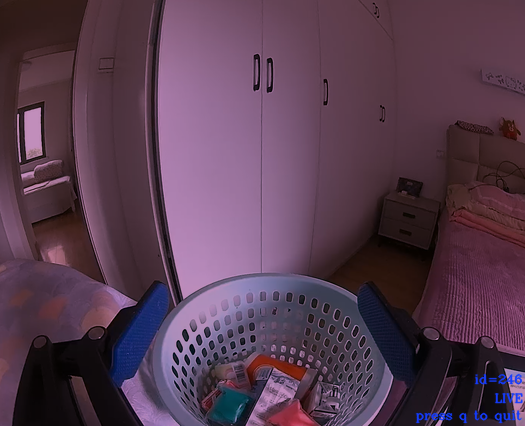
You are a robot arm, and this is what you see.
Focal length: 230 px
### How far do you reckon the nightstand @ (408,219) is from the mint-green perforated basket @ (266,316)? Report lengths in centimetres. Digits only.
175.2

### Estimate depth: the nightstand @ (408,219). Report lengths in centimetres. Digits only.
164.5

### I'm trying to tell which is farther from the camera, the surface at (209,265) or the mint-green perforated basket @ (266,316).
surface at (209,265)

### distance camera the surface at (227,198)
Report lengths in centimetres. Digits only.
69.5

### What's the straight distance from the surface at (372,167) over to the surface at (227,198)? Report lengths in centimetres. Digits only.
127.9

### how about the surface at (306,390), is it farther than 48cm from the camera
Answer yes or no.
no

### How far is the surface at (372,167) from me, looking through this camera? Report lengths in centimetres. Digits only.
155.4

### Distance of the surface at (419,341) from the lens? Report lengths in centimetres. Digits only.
6.1

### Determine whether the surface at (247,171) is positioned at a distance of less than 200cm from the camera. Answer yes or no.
yes

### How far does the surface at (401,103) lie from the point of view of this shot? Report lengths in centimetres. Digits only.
169.5

